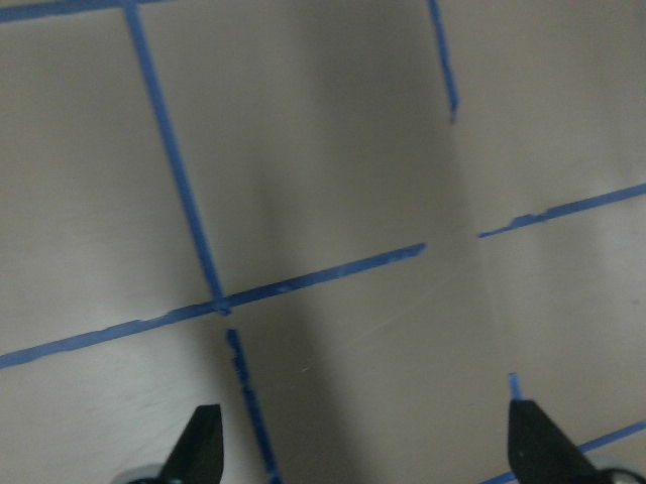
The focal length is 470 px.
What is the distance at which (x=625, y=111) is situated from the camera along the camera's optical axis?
42.5 cm

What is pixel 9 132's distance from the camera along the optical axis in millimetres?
359

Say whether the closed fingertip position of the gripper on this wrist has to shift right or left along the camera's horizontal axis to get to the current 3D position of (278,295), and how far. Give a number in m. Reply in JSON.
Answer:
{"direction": "left", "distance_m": 0.053}

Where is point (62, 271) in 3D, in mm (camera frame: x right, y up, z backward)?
(-212, -22, -375)

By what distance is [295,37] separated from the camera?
38.0cm

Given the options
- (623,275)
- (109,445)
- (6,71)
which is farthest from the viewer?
(623,275)

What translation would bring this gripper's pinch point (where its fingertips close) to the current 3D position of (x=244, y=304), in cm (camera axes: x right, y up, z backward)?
(-8.1, 0.6, -23.7)

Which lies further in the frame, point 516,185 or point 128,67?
point 516,185

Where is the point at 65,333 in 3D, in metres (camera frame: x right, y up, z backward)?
(-0.212, -0.073, -0.381)

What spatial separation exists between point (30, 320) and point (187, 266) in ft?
0.429

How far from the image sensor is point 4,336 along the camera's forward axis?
37.5 cm

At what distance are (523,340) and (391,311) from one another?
0.427ft

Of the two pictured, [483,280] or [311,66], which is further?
[483,280]

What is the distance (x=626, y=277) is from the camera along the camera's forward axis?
44.1cm

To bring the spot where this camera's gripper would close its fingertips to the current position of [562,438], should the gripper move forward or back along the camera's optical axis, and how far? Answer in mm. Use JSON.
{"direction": "back", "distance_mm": 41}

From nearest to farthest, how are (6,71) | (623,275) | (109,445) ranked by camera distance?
(6,71), (109,445), (623,275)

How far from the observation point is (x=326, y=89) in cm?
38.7

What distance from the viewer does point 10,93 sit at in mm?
356

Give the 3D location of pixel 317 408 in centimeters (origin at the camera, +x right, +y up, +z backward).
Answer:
(-0.7, -14.6, -41.5)

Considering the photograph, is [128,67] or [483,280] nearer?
[128,67]

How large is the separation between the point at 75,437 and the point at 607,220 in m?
0.507

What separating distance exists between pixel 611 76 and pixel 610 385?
0.953ft

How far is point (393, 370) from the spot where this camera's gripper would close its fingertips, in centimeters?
27.1

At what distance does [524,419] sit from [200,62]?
34.6 cm

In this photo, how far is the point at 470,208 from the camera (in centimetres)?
41.4

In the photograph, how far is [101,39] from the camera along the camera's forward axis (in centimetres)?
36.1

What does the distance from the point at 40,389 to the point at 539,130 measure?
479mm
